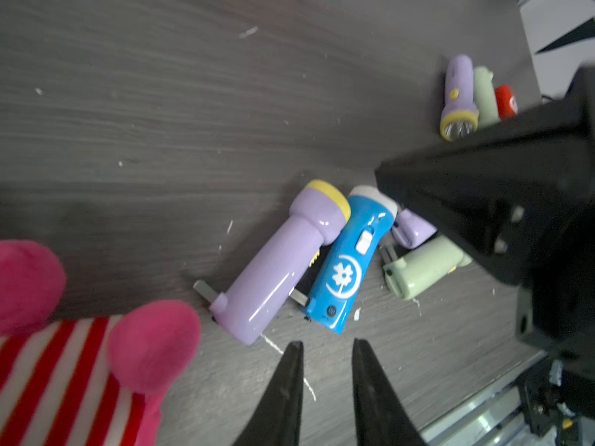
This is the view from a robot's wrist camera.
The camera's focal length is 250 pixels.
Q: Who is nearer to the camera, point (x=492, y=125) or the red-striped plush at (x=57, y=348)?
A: Point (x=492, y=125)
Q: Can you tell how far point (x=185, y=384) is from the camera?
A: Approx. 17.6 cm
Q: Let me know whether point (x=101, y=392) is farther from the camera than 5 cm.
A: Yes
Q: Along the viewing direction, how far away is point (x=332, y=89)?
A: Approx. 26.4 cm
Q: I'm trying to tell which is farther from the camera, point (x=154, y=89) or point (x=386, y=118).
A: Point (x=386, y=118)
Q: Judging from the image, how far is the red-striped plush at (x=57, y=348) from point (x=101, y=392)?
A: Approx. 2.5 cm
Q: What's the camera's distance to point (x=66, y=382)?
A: Approx. 11.0 cm
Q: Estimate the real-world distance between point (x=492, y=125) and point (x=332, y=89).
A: Approx. 20.5 cm
